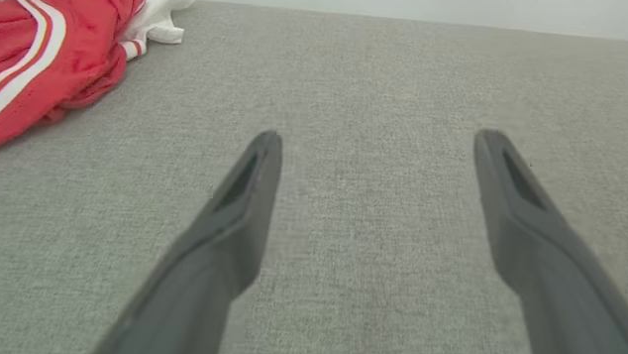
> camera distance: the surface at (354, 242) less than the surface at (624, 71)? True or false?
True.
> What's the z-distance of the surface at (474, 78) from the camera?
347 mm.
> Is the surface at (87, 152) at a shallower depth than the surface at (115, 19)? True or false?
True.
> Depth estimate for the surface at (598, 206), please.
Approximately 248 mm.
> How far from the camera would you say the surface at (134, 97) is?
The surface at (134, 97) sits about 318 mm away.
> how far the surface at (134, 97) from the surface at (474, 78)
Roughly 237 mm.
